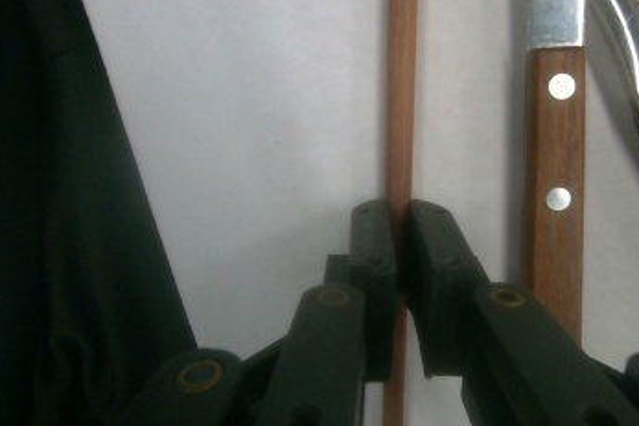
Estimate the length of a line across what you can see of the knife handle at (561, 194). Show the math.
Physical size ≈ 1.4 cm
Opposite edges: (526, 194), (583, 195)
Apparent size = √((583 - 526)² + (195 - 194)²) = 57 px
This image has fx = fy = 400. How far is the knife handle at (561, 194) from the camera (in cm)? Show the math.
Depth = focal length × physical size / apparent size = 400 × 1.4 / 57 = 9.8 cm
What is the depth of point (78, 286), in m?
0.160
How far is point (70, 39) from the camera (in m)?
0.148
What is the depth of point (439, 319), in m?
0.068
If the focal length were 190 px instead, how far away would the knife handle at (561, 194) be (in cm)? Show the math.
Depth = focal length × physical size / apparent size = 190 × 1.4 / 57 = 4.7 cm
